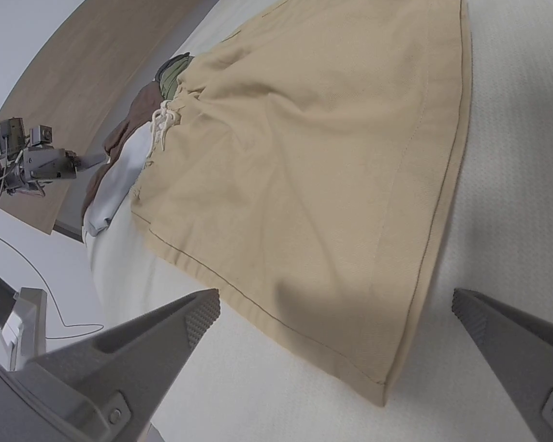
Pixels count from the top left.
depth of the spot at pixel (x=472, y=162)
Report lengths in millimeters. It's roughly 84 mm from the lens.
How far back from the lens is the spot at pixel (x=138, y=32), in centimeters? Depth: 86.2 cm.
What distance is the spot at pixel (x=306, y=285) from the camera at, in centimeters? 12.8 cm, roughly.
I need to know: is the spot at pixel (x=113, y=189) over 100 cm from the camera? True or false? false
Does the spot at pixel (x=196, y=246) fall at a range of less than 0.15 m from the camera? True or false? false
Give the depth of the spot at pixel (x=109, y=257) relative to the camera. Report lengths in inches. 17.0 in.
